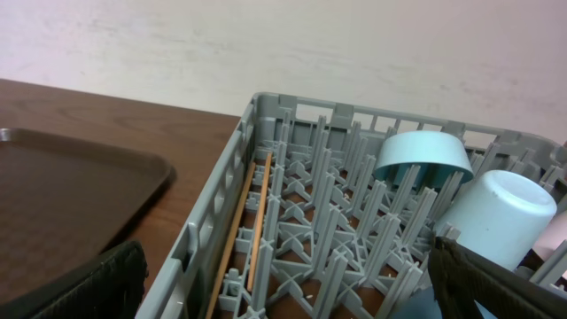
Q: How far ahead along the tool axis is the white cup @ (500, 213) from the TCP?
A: 5.1 inches
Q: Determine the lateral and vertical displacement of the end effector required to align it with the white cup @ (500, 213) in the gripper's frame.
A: right by 7.3 inches, then down by 2.8 inches
